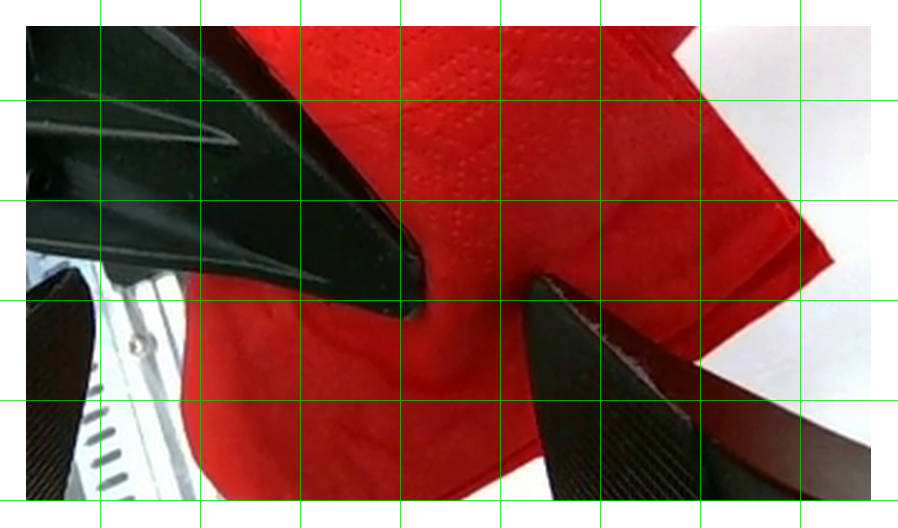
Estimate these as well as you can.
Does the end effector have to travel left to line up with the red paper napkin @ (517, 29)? nope
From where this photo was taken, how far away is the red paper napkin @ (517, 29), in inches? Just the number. 4.5
